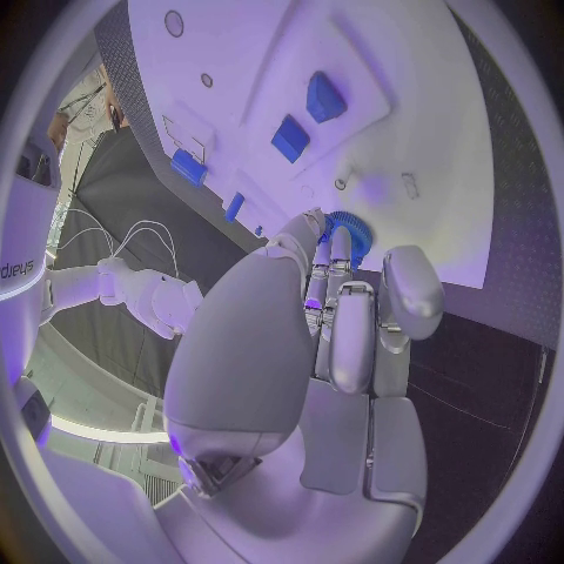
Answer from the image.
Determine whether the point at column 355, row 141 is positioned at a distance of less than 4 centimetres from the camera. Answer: No
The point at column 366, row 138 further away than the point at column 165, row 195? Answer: No
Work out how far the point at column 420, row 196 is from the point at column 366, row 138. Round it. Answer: 5 centimetres
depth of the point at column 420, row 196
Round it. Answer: 9 centimetres
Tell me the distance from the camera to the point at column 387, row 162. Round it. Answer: 9 centimetres
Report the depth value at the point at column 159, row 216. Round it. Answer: 95 centimetres
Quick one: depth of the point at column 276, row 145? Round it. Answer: 10 centimetres
